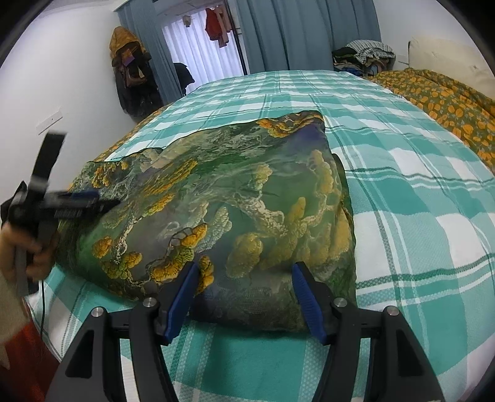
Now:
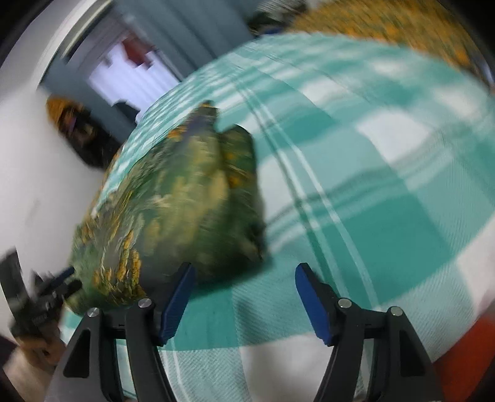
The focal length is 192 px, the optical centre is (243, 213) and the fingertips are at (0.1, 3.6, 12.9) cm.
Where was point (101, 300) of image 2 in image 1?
[98, 276]
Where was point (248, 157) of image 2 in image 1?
[349, 199]
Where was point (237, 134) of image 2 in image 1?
[339, 167]
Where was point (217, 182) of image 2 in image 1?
[341, 226]
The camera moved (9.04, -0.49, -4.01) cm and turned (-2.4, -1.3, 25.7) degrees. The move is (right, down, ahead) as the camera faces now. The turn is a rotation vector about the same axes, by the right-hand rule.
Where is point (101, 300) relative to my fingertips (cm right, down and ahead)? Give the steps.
In image 1: (98, 276)
Lens distortion: too large to triangulate
Depth by eye ≈ 18.2 cm
Right of the camera ≈ -18.8 cm
Down from the camera ≈ 11.5 cm
Offset = (right, down, depth) - fingertips = (-18.8, 11.5, 18.2) - (0.1, 3.6, 12.9) = (-18.9, 7.9, 5.3) cm
Is that point where the fingertips would close? no
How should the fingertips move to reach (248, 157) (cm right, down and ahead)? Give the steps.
In image 1: (349, 199)
Lens distortion: too large to triangulate
Depth by eye ≈ 21.7 cm
Right of the camera ≈ 0.6 cm
Down from the camera ≈ -6.5 cm
Offset = (right, down, depth) - fingertips = (0.6, -6.5, 21.7) - (0.1, 3.6, 12.9) = (0.5, -10.1, 8.8) cm
Is that point where the fingertips would close? no
